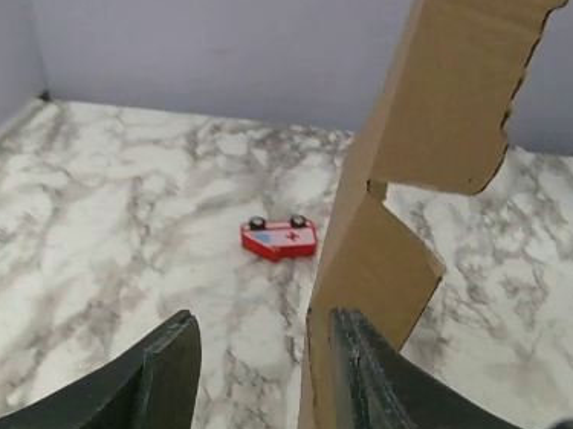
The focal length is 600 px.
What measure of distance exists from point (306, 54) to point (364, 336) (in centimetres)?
71.4

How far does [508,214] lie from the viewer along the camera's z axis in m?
0.638

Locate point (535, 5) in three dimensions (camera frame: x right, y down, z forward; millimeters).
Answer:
(59, -49, 142)

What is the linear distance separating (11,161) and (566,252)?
2.004 feet

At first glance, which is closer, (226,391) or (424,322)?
(226,391)

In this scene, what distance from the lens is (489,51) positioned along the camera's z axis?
147mm

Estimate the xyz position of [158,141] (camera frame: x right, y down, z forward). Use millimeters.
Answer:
(-158, -90, 746)

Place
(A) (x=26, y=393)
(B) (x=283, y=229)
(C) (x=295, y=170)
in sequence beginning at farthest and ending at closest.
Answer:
(C) (x=295, y=170) → (B) (x=283, y=229) → (A) (x=26, y=393)

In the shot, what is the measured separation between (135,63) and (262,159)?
0.861 feet

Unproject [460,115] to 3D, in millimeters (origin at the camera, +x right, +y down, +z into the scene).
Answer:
(44, -25, 151)

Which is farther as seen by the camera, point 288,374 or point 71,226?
point 71,226

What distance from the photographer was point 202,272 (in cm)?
54.2

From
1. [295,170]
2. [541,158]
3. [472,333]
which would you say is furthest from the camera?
[541,158]

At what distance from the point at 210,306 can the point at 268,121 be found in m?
0.408

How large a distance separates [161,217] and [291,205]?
135 millimetres

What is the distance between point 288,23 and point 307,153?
0.176m

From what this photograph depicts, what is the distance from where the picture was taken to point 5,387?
1.398ft

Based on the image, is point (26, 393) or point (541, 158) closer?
point (26, 393)

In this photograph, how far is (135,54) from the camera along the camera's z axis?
0.836 meters

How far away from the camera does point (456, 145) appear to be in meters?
0.151

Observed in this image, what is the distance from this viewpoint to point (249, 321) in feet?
1.609

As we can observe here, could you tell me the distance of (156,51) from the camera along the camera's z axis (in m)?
0.828

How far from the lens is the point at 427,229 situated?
61.1 centimetres
